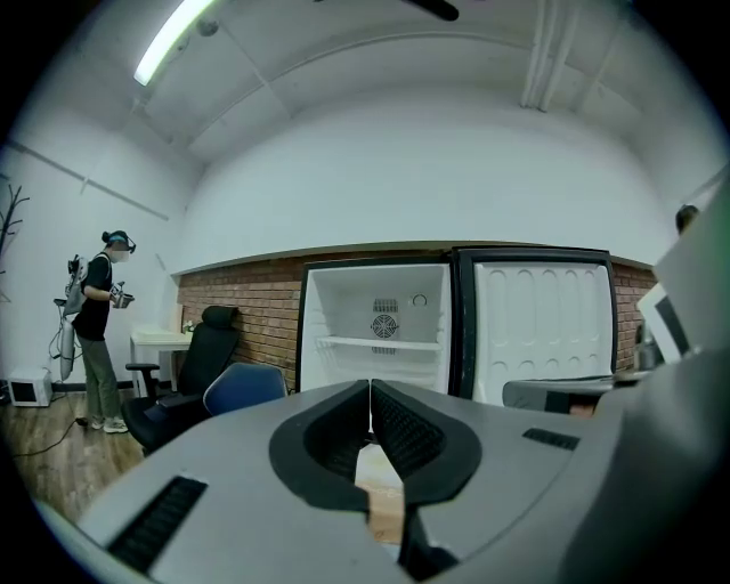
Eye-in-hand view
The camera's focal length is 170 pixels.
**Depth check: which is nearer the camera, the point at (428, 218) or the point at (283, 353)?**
the point at (428, 218)

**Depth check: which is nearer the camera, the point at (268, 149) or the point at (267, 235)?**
the point at (267, 235)

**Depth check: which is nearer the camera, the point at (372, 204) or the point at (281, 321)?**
the point at (372, 204)

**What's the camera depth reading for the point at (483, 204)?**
around 67.8 cm

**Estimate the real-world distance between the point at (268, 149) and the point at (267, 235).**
around 109.7 cm

